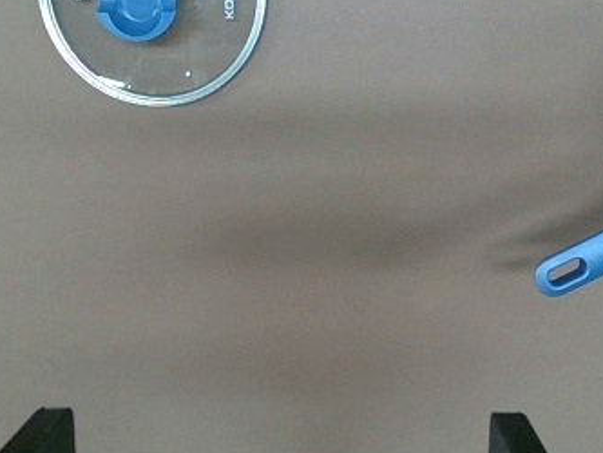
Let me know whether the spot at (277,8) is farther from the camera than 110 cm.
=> No.
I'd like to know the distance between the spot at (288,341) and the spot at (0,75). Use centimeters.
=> Roughly 32.0 cm.
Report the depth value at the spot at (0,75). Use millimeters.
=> Roughly 549 mm.
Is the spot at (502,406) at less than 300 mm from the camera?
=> No.
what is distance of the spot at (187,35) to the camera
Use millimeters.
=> Roughly 529 mm.
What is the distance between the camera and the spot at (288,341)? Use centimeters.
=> Roughly 61.7 cm.
